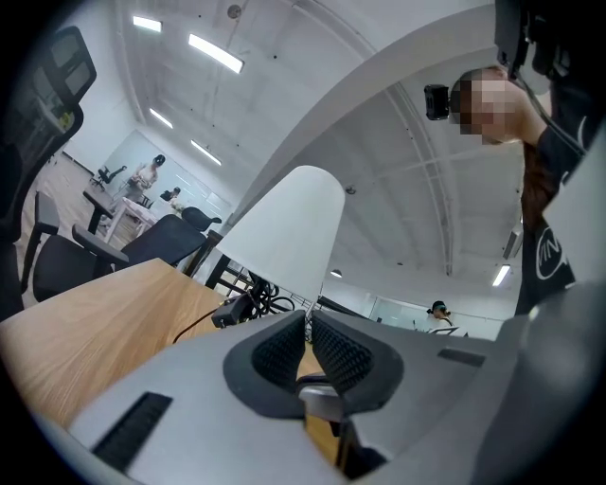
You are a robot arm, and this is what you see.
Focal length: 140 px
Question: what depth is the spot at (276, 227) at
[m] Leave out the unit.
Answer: 0.158

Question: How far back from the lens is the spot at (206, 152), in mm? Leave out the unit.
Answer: 3360

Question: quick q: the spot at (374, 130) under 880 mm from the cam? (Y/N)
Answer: N

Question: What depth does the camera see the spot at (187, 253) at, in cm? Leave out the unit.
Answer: 62.3

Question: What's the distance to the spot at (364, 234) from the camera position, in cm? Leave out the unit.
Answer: 449.8

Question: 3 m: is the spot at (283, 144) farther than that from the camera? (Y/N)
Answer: N

